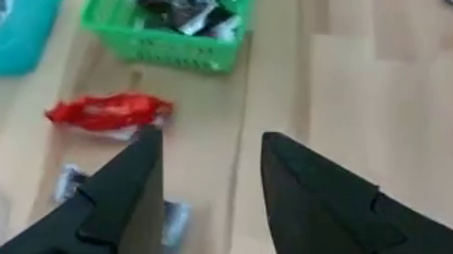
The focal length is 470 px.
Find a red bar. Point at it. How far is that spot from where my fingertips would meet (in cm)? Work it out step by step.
Where the fingertips would meet: pixel (214, 151), depth ≈ 11.0 cm
Red bar: pixel (109, 111), depth ≈ 32.2 cm
Forward = object depth − fingertip depth = 32.2 − 11.0 = 21.2 cm
Right of the fingertips ≈ -5.2 cm
Down from the fingertips ≈ 0.9 cm
Straight-line distance = √(forward² + right² + down²) = √(21.2² + (-5.2)² + 0.9²) = 21.8 cm
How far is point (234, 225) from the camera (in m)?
0.28
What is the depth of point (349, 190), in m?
0.07
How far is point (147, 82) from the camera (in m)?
0.35
